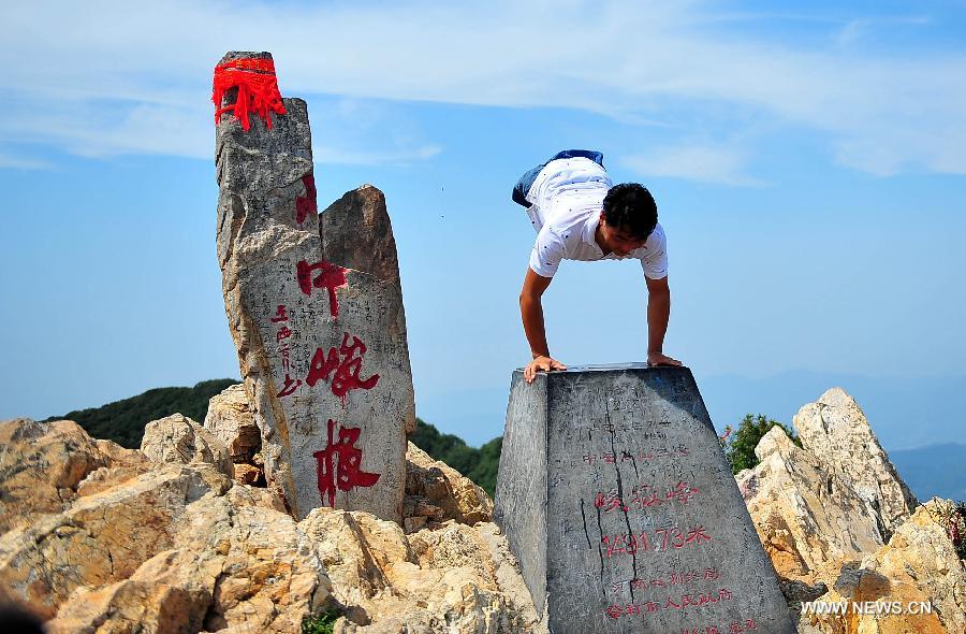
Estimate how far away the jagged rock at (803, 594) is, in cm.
536.7
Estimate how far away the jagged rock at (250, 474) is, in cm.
712.1
